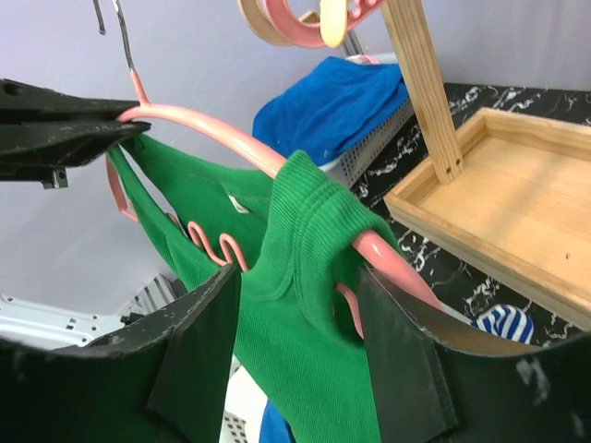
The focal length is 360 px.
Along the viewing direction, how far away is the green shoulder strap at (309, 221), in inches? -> 6.1 inches
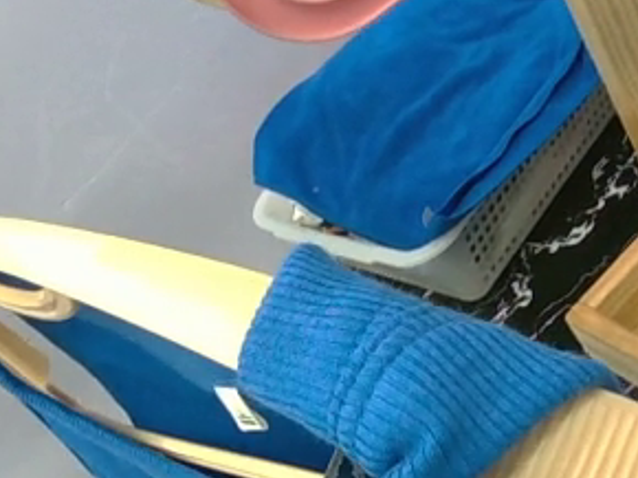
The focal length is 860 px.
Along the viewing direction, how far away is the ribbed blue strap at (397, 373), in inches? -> 4.4 inches
